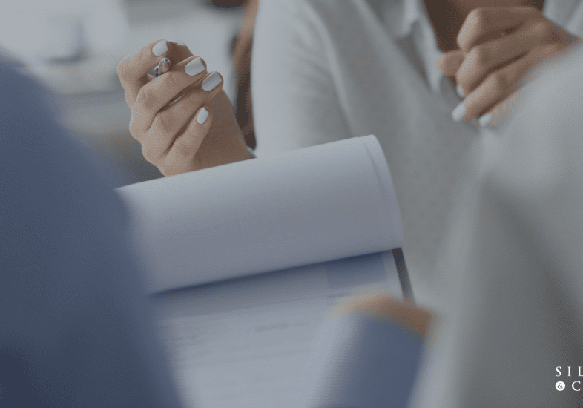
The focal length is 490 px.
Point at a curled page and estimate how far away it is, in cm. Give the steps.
Position in the image: (265, 214)
Edges: (134, 236), (392, 191)
Size in pixels = sqrt((392 - 134)^2 + (236 - 191)^2) = 262 px
Actual size ≈ 19.5 cm
Distance = focal length * actual size / size in pixels = 490 * 19.5 / 262 = 36.5 cm
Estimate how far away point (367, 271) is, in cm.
37.2
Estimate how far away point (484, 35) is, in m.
0.496
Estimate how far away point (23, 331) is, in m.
0.174
